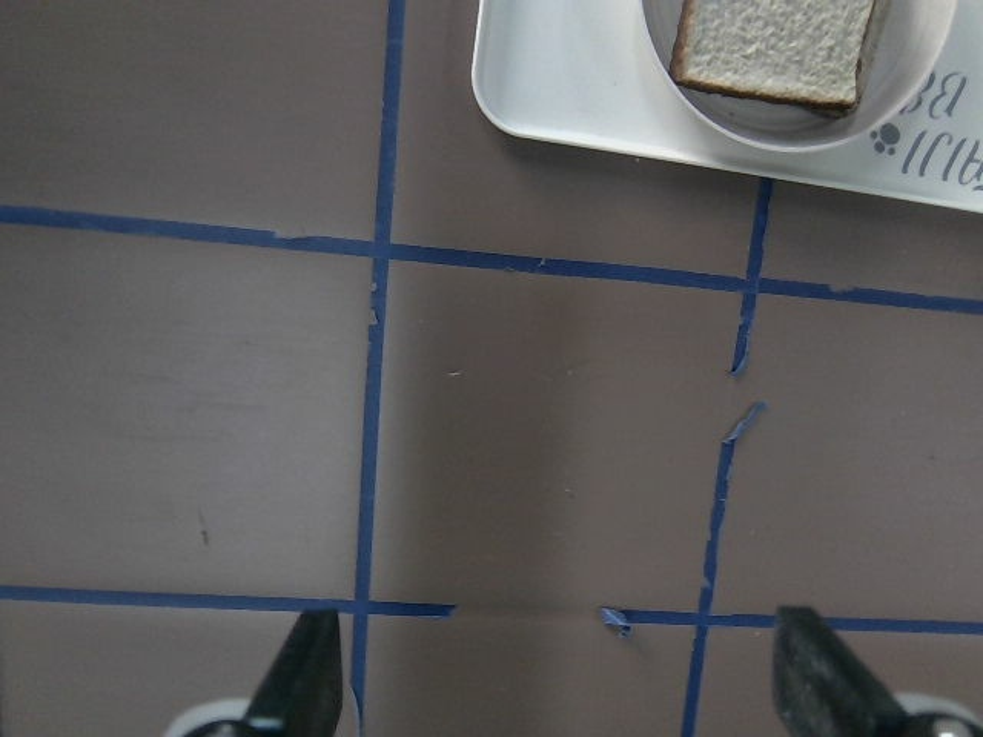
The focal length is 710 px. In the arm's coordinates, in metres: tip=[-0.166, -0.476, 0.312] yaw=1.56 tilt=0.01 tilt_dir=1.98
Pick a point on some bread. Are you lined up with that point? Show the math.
Bread: at (776, 46)
Spot straight below the gripper: (512, 406)
Error right in the picture ≈ 0.156 m
Error up in the picture ≈ 0.214 m
Picture right, in the arm's axes = (cos(yaw), sin(yaw)) = (cos(1.56), sin(1.56)) = (0.011, 1.000)
Picture up, in the arm's axes = (-sin(yaw), cos(yaw)) = (-1.000, 0.011)
Move = error right · picture right + error up · picture up = 0.156 · (0.011, 1.000) + 0.214 · (-1.000, 0.011) = (-0.212, 0.158) m
Target = tip + move = (-0.166, -0.476) + (-0.212, 0.158) = (-0.378, -0.318) m
Distance to move = √((-0.212)² + 0.158²) = 0.264 m
Lined up (within 0.02 m)? 0.264 ≥ 0.02, so no
